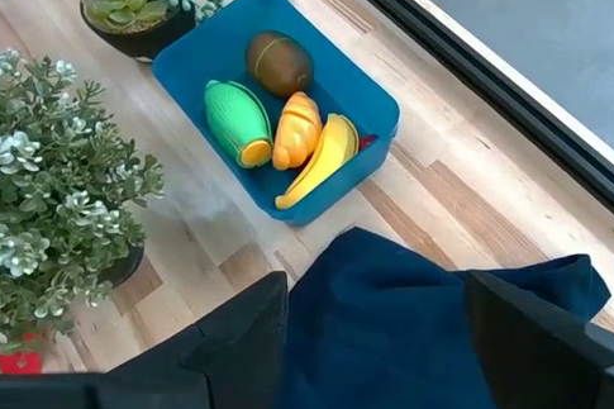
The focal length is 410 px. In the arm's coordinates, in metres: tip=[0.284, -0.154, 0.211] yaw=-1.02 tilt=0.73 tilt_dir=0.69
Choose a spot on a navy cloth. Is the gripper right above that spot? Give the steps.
Navy cloth: pixel (382, 385)
Where the gripper would land: (391, 340)
Error right in the picture ≈ -0.007 m
Error up in the picture ≈ -0.031 m
Picture right, in the arm's axes = (cos(yaw), sin(yaw)) = (cos(-1.02), sin(-1.02)) = (0.523, -0.852)
Picture up, in the arm's axes = (-sin(yaw), cos(yaw)) = (0.852, 0.523)
Move = error right · picture right + error up · picture up = -0.007 · (0.523, -0.852) + (-0.031) · (0.852, 0.523) = (-0.030, -0.010) m
New position = tip + move = (0.284, -0.154) + (-0.030, -0.010) = (0.254, -0.164) m
Length of the move = √((-0.030)² + (-0.010)²) = 0.032 m
Lined up (within 0.02 m)? 0.032 ≥ 0.02, so no
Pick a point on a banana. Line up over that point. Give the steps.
Banana: pixel (336, 151)
Where the gripper would land: (391, 340)
Error right in the picture ≈ -0.039 m
Error up in the picture ≈ 0.148 m
Picture right, in the arm's axes = (cos(yaw), sin(yaw)) = (cos(-1.02), sin(-1.02)) = (0.523, -0.852)
Picture up, in the arm's axes = (-sin(yaw), cos(yaw)) = (0.852, 0.523)
Move = error right · picture right + error up · picture up = -0.039 · (0.523, -0.852) + 0.148 · (0.852, 0.523) = (0.106, 0.111) m
New position = tip + move = (0.284, -0.154) + (0.106, 0.111) = (0.390, -0.043) m
Length of the move = √(0.106² + 0.111²) = 0.153 m
Lined up before the move (within 0.02 m)? 0.153 ≥ 0.02, so no
